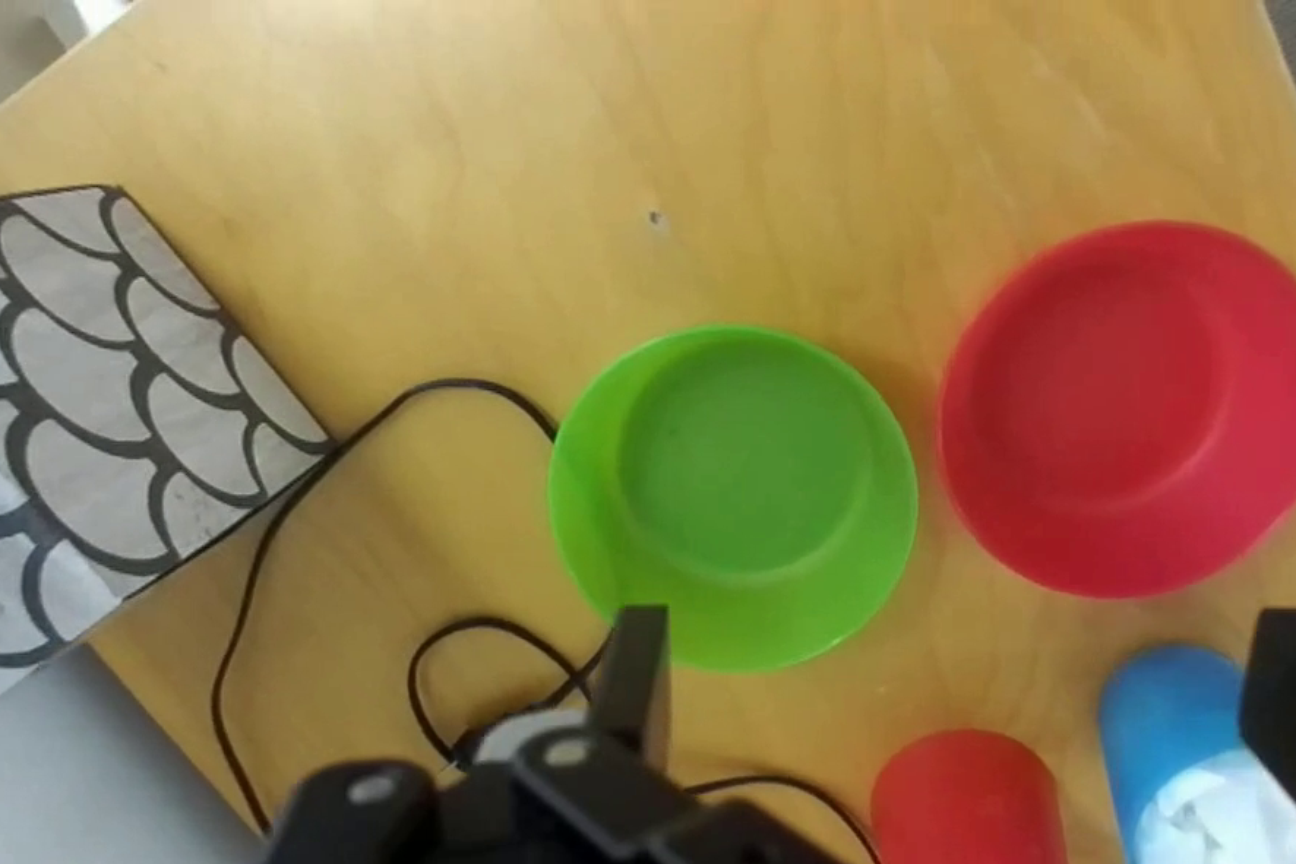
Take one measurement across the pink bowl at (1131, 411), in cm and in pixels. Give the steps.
True span ≈ 12.0 cm
Edge pixels: (990, 554), (1280, 263)
Span in the image = √((1280 - 990)² + (554 - 263)²) = 411 px
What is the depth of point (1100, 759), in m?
0.424
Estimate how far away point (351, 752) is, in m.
0.442
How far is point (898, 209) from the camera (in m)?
0.351
